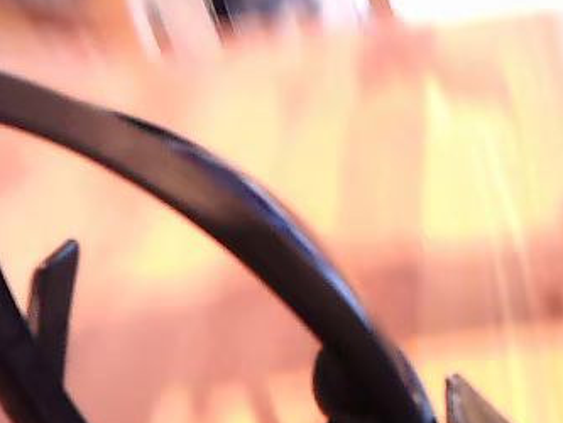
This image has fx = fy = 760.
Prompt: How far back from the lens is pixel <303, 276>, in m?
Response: About 0.095 meters.

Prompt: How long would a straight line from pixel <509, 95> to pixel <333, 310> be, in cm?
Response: Close to 33.7 centimeters.

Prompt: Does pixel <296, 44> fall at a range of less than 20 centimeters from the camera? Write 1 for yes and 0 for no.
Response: 0

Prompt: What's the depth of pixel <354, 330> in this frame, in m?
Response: Roughly 0.096 meters.

